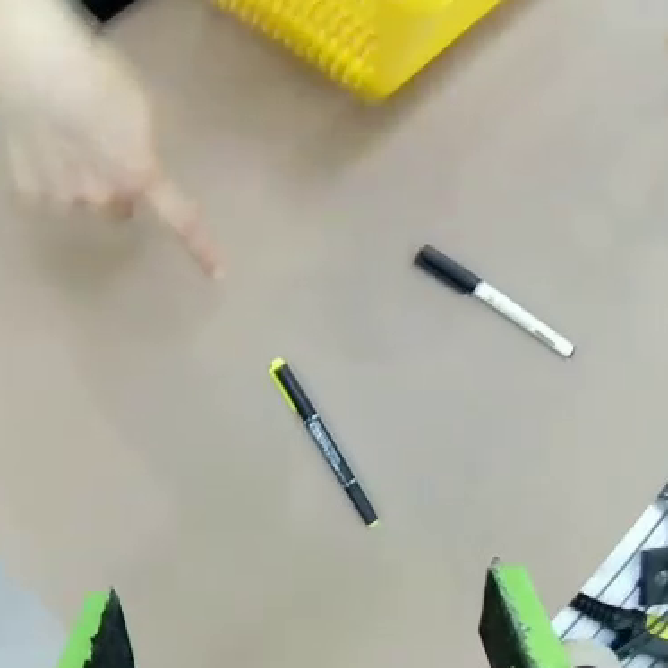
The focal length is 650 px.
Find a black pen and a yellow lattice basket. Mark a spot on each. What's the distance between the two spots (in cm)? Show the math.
Black pen: at (292, 391), depth: about 44.7 cm
Yellow lattice basket: at (368, 24), depth: about 36.9 cm
Offset in the image plane: about 24.2 cm
Depth offset = 44.7 - 36.9 = 7.8 cm
Total distance = sqrt(offset in the image plane^2 + depth offset^2) = sqrt(24.2^2 + 7.8^2) = 25.4 cm
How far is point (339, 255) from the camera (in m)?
0.461
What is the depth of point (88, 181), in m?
0.358
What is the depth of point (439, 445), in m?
0.447
